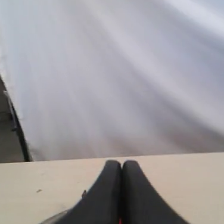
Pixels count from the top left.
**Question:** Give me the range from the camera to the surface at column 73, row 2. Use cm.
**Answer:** 88.6 cm.

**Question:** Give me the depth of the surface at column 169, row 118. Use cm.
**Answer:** 92.3 cm.

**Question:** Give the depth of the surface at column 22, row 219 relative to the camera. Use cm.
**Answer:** 57.7 cm.

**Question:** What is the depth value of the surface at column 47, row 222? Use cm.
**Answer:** 52.1 cm.

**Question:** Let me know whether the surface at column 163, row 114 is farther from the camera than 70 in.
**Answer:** No.

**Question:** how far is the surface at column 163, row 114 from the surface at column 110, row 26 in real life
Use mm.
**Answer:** 313 mm.

